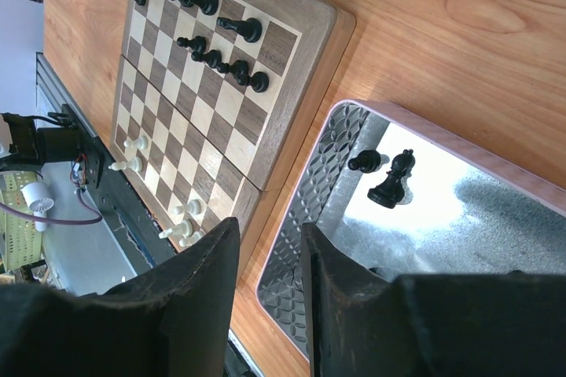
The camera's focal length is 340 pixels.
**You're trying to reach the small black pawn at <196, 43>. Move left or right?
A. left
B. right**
A

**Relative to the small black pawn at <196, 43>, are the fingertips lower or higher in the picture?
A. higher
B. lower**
B

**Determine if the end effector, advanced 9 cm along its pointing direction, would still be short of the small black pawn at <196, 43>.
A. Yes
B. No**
A

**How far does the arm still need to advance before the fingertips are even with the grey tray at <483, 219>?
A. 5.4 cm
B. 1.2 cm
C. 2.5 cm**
C

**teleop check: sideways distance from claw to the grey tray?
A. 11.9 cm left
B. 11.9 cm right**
B

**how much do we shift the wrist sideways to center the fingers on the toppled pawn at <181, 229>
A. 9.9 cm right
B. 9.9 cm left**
B

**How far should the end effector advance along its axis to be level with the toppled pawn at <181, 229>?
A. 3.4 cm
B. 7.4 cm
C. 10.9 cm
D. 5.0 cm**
C

